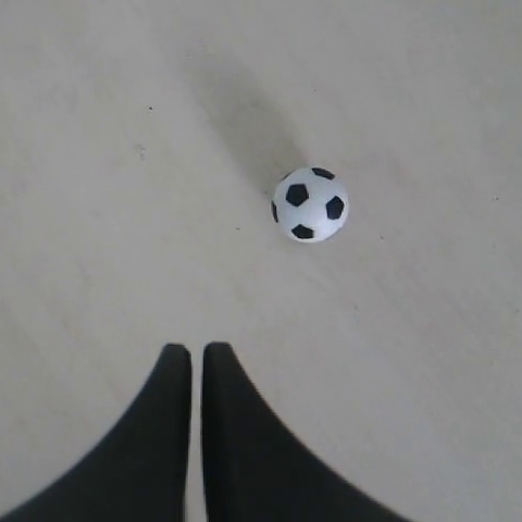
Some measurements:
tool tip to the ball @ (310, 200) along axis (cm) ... 12
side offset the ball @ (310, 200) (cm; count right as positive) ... 5
